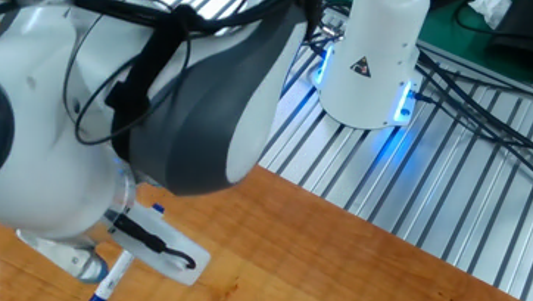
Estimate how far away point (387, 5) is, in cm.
95.1
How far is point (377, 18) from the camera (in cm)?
97.2
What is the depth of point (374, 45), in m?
1.006
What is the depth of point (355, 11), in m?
1.002
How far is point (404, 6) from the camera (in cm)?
95.3
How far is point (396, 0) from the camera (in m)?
0.949
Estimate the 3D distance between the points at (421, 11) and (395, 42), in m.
0.057
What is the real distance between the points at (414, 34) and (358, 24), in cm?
8.6
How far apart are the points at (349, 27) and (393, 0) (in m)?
0.100
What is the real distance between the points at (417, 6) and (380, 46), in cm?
7.8
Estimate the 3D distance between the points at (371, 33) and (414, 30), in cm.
6.4
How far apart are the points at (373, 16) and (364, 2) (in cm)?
2.5
